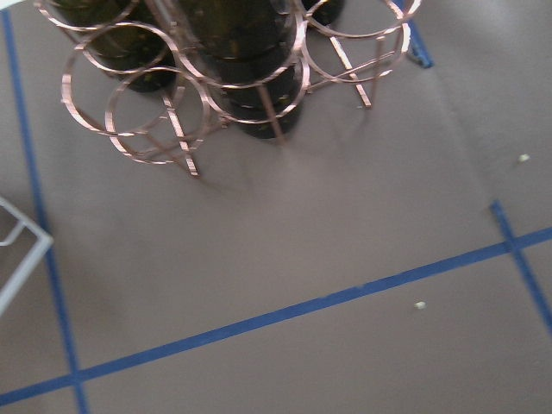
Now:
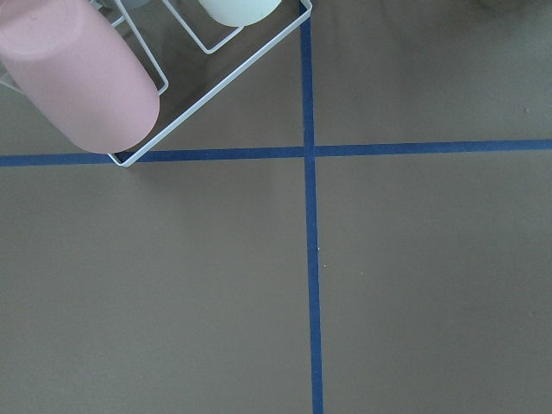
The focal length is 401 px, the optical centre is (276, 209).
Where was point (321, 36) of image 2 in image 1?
[65, 259]
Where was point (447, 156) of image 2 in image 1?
[208, 347]
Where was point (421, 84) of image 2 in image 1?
[167, 278]
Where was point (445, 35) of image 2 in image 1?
[181, 224]
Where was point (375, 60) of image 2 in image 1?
[119, 267]
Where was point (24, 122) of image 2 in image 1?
out of view
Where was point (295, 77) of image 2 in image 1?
[46, 305]
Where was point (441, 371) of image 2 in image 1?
out of view
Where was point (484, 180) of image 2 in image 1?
[253, 364]
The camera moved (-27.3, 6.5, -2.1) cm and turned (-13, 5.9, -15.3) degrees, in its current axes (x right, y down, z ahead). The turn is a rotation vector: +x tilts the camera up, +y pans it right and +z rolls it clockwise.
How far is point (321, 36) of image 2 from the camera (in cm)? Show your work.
Match in image 1: (65, 259)
Lens distortion: small
Corrected for the turn = (65, 259) rotated by (13, -5.9, 15.3) degrees = (12, 101)
Disparity in x = 12 - 321 = -309 px
Pixels from centre = 12 - 276 = -264 px
Depth = (focal length · move right - pixels from centre · move ahead) / disparity = (401 · (-27.3) - (-264) · (-2.1)) / (-309) = (-10947.3 - 554.4) / (-309) = -11501.7 / (-309) = 37.2 cm
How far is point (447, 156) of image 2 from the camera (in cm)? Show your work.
Match in image 1: (208, 347)
Lens distortion: small
Corrected for the turn = (208, 347) rotated by (13, -5.9, 15.3) degrees = (147, 227)
Disparity in x = 147 - 447 = -300 px
Pixels from centre = 147 - 276 = -129 px
Depth = (focal length · move right - pixels from centre · move ahead) / disparity = (401 · (-27.3) - (-129) · (-2.1)) / (-300) = (-10947.3 - 270.9) / (-300) = -11218.2 / (-300) = 37.4 cm
